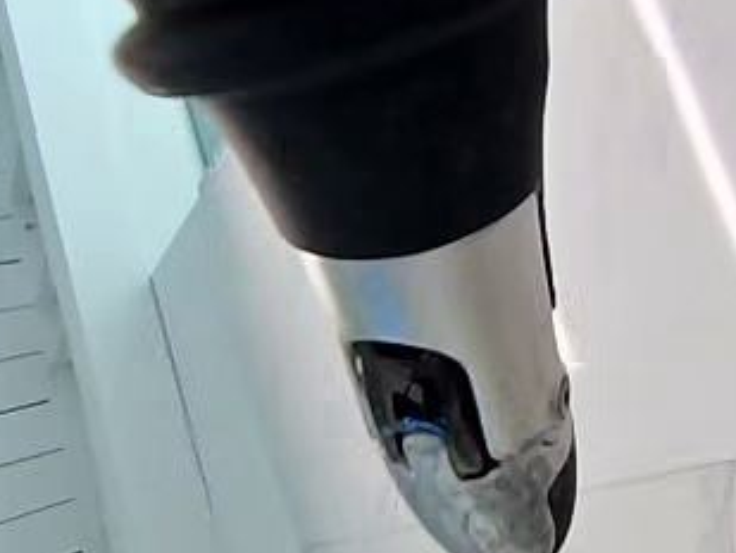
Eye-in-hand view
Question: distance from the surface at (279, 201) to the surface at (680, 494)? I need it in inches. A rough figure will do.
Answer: 20 in.

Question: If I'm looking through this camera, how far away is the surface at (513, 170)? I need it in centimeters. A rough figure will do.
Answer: 7 cm.

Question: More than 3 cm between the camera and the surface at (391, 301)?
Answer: Yes.

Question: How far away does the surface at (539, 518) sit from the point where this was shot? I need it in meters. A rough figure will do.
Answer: 0.09 m.

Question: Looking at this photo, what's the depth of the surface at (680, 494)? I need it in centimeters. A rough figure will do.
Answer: 50 cm.

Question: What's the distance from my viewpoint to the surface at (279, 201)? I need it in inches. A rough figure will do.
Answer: 3 in.

